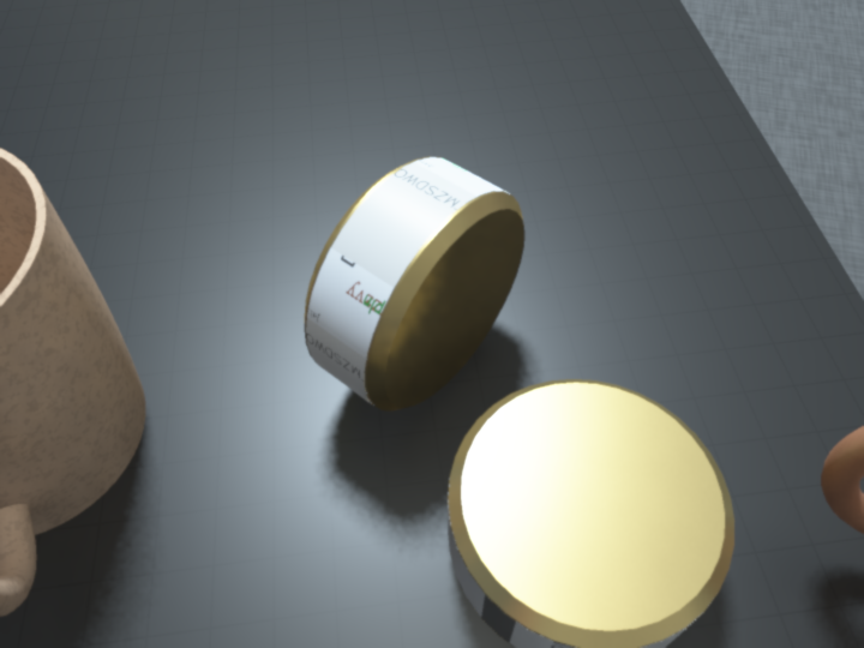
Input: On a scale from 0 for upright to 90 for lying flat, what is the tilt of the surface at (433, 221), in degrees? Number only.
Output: 86
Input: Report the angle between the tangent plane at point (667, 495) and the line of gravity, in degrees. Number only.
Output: 90
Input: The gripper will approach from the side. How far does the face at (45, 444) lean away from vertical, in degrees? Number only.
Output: 3
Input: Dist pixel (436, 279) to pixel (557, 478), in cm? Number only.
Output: 7
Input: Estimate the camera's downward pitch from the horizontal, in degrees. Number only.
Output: 54
